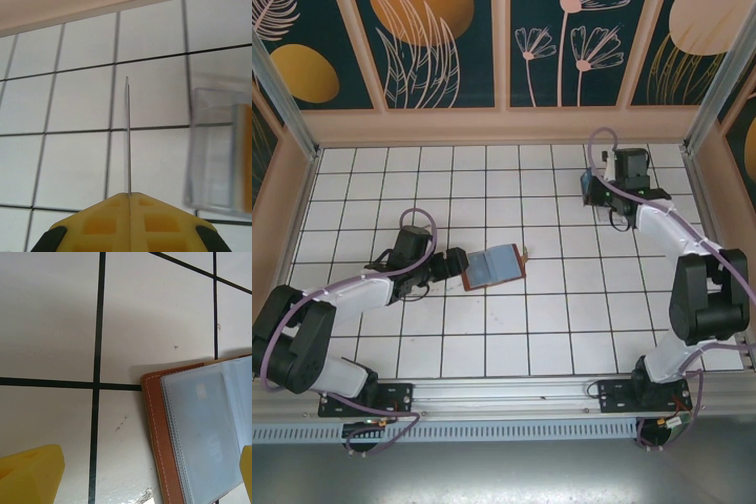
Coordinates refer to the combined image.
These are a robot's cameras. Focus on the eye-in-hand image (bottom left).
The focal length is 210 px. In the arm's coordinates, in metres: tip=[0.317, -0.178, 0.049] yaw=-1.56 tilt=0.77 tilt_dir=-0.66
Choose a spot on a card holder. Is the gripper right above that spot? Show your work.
Card holder: pixel (153, 430)
Where the gripper would land: (119, 441)
Error right in the image: about 0.019 m
Error up in the image: about 0.006 m
Image right, in the arm's axes = (cos(yaw), sin(yaw)) = (cos(-1.56), sin(-1.56)) = (0.011, -1.000)
Image up, in the arm's axes = (-sin(yaw), cos(yaw)) = (1.000, 0.011)
Move = error right * image right + error up * image up = 0.019 * (0.011, -1.000) + 0.006 * (1.000, 0.011) = (0.006, -0.019) m
Target = tip + move = (0.317, -0.178) + (0.006, -0.019) = (0.323, -0.197) m
Distance to move = sqrt(0.006^2 + (-0.019)^2) = 0.01992 m
Lined up (within 0.02 m)? 0.01992 < 0.02, so yes
